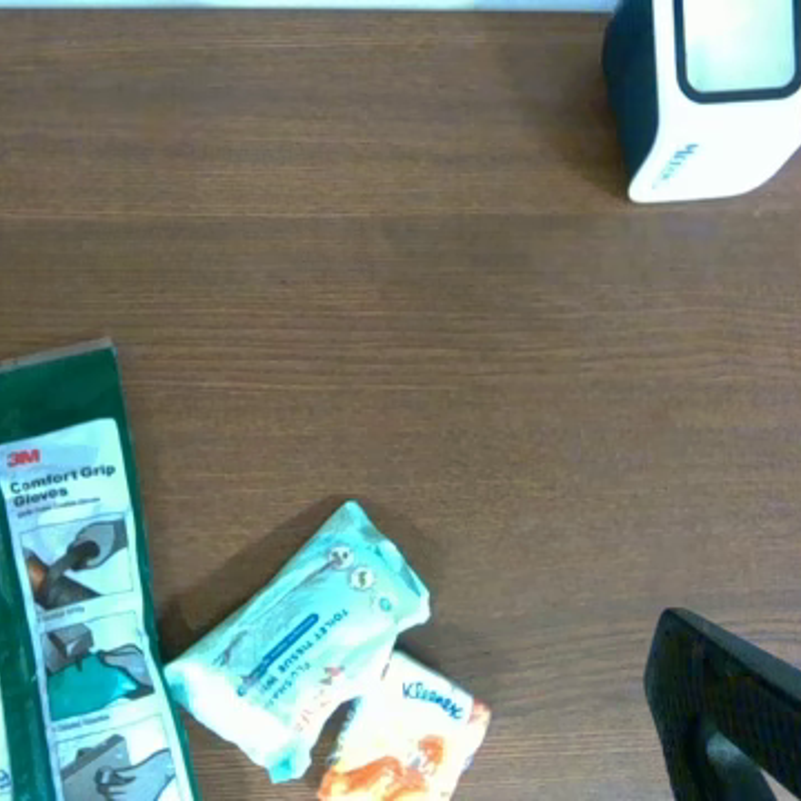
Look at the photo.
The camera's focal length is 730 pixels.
Would pushing the wipes pack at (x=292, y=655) to the right, as seen from the camera, move it toward the orange packet at (x=417, y=724)?
yes

If this photo were flipped top-to-bottom, would the orange packet at (x=417, y=724) be to the left or right of the wipes pack?
right

